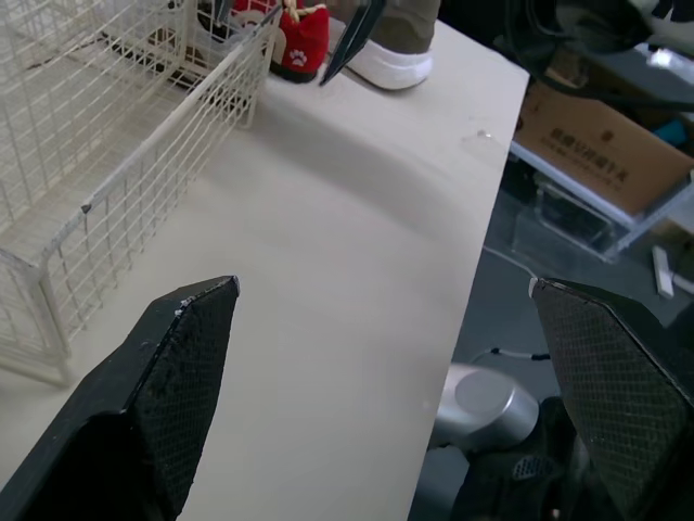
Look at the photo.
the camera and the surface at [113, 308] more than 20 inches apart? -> no
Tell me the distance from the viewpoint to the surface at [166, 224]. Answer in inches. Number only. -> 11.3
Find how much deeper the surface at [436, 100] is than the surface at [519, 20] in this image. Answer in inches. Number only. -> 8.5
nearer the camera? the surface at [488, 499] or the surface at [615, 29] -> surface at [615, 29]
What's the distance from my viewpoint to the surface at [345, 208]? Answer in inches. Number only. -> 13.9
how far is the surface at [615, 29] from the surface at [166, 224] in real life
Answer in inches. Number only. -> 12.7
